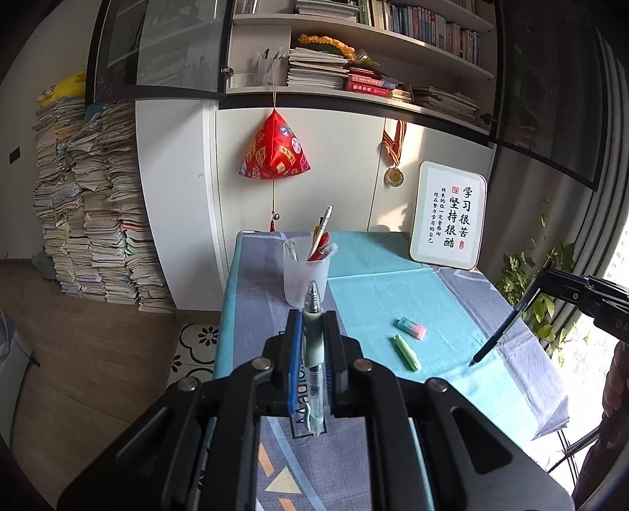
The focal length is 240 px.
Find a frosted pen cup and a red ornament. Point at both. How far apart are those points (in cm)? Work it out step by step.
Frosted pen cup: pixel (300, 272), depth ~ 34.8 cm
Red ornament: pixel (276, 155), depth ~ 53.7 cm
Gap in the image plane ~ 27.5 cm
Depth gap = 53.7 - 34.8 = 18.9 cm
Total distance = sqrt(gap in the image plane**2 + depth gap**2) = sqrt(27.5**2 + 18.9**2) = 33.4 cm
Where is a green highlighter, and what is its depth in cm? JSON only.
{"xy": [409, 355], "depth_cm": 30.5}
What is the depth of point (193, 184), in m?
0.63
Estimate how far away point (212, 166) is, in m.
0.66
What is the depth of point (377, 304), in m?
0.41
